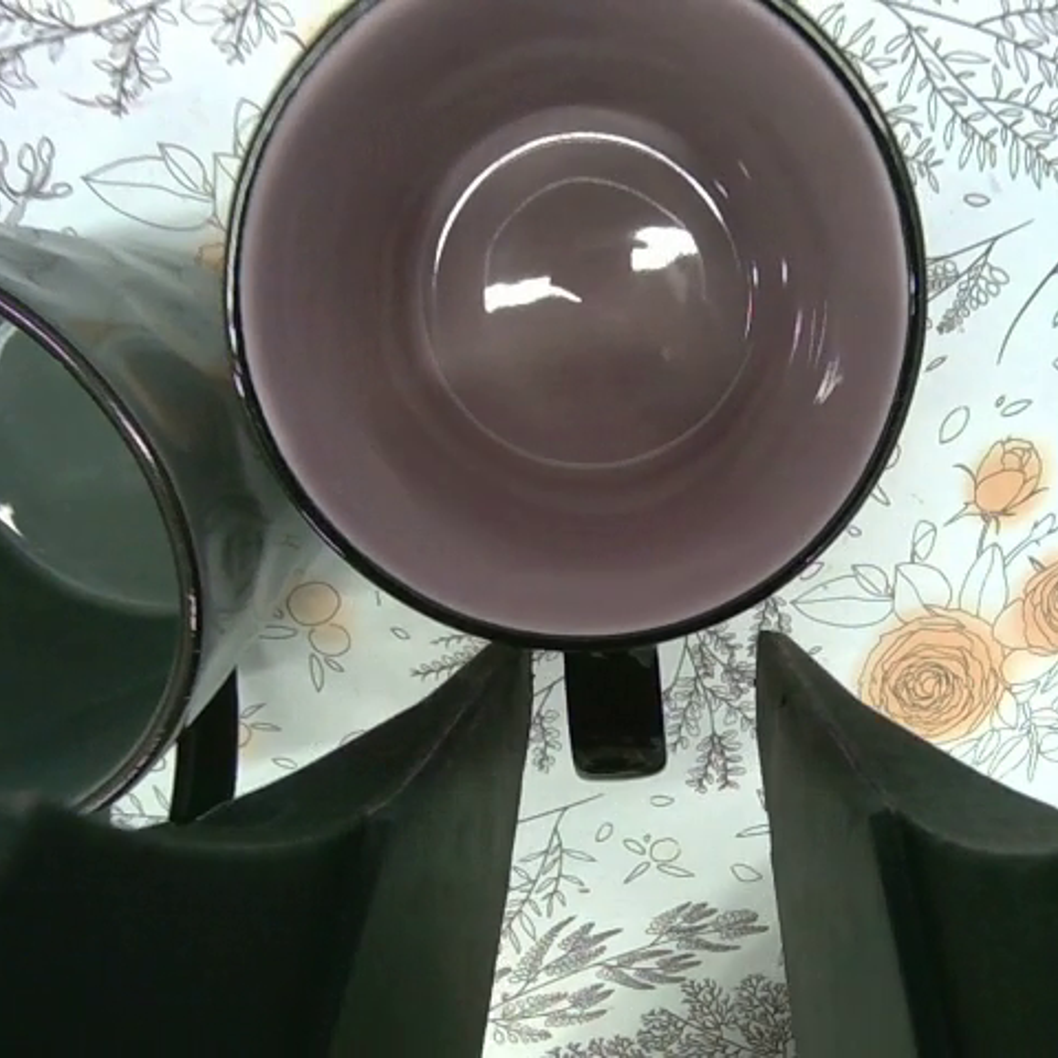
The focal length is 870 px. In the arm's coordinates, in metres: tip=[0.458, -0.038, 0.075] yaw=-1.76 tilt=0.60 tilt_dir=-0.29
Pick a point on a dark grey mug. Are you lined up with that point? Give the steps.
Dark grey mug: at (124, 538)
Where the gripper would land if it went straight down: (643, 650)
Error right in the picture ≈ -0.114 m
Error up in the picture ≈ 0.007 m
Picture right, in the arm's axes = (cos(yaw), sin(yaw)) = (cos(-1.76), sin(-1.76)) = (-0.188, -0.982)
Picture up, in the arm's axes = (-sin(yaw), cos(yaw)) = (0.982, -0.188)
Move = error right · picture right + error up · picture up = -0.114 · (-0.188, -0.982) + 0.007 · (0.982, -0.188) = (0.028, 0.111) m
Goal = tip + move = (0.458, -0.038) + (0.028, 0.111) = (0.486, 0.073) m
Length of the move = √(0.028² + 0.111²) = 0.114 m
Lined up (within 0.02 m)? 0.114 ≥ 0.02, so no
